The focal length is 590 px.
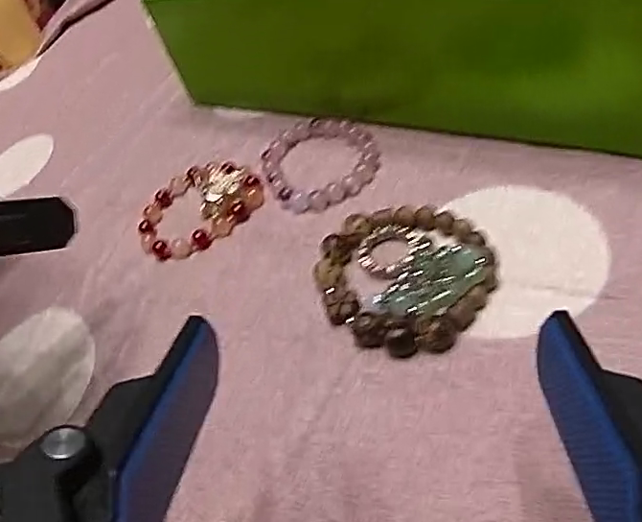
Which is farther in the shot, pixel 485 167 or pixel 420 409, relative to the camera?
pixel 485 167

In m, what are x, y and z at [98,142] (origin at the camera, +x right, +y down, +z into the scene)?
(-0.142, -0.071, 0.351)

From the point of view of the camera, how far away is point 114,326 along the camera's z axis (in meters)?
0.239

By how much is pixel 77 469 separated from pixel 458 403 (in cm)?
12.3

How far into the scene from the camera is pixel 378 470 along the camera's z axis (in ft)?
0.547

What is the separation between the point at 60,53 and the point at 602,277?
49.9 centimetres

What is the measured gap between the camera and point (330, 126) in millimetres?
276

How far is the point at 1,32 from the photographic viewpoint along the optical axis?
487 mm

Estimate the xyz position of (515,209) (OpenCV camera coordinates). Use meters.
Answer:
(0.073, -0.018, 0.214)

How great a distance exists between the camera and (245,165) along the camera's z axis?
28.1 centimetres

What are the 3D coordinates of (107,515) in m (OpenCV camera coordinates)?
(-0.029, 0.035, 0.072)

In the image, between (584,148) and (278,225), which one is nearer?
(584,148)

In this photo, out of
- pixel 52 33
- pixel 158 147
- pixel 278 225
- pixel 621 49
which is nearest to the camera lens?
pixel 621 49

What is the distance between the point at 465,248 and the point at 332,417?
0.074 meters

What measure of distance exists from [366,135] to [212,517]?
0.572 ft

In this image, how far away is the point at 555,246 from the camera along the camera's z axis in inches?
7.74

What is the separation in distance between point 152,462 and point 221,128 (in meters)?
0.252

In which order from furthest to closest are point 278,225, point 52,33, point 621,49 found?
point 52,33 > point 278,225 > point 621,49

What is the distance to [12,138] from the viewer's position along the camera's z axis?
15.78 inches

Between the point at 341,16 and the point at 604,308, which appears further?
the point at 341,16

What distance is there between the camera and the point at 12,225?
0.596 feet

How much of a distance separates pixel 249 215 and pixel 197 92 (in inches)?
4.32

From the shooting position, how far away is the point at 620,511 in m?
0.071
